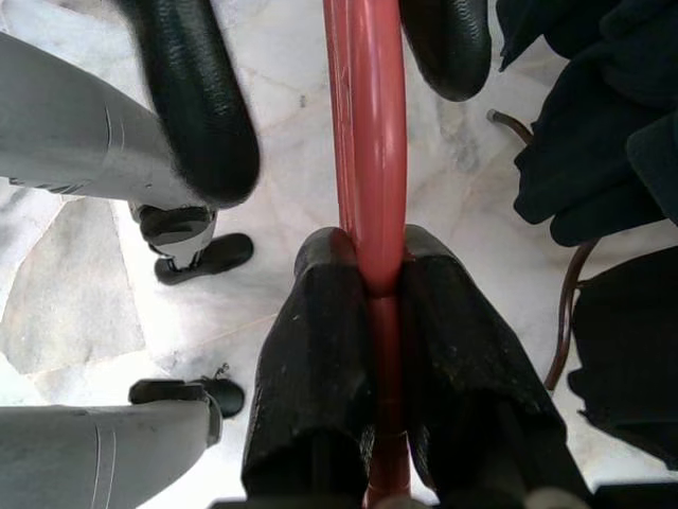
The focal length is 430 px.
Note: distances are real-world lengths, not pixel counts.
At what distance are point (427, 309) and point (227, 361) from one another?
75.1cm

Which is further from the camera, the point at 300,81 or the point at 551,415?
the point at 300,81

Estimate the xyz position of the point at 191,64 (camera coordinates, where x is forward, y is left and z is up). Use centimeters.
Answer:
(8.2, 2.8, 3.6)

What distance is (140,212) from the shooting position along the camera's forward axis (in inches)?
17.16

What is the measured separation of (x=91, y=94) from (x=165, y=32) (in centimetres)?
25.4

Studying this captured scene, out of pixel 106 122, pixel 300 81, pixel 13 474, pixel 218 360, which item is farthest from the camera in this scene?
pixel 300 81

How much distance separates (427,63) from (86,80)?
276mm

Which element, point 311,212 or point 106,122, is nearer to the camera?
point 106,122

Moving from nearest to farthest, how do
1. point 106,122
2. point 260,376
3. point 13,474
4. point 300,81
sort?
point 260,376 → point 13,474 → point 106,122 → point 300,81

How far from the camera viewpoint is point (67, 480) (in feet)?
0.804

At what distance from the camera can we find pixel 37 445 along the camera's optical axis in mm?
239

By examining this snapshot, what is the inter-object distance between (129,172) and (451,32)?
301 mm

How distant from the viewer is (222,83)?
83mm

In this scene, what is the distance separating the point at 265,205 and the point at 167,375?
359mm

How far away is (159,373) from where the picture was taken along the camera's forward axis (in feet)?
2.440

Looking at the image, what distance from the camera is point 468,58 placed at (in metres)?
0.106

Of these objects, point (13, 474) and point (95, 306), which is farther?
point (95, 306)

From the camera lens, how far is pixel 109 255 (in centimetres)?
79.1

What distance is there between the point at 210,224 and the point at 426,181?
1.764 feet

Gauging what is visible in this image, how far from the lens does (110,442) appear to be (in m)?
0.279

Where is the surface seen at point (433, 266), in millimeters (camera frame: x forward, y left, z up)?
(72, -16, -3)

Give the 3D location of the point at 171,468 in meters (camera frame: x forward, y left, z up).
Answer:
(0.340, 0.135, -0.174)

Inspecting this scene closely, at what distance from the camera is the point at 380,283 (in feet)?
0.240
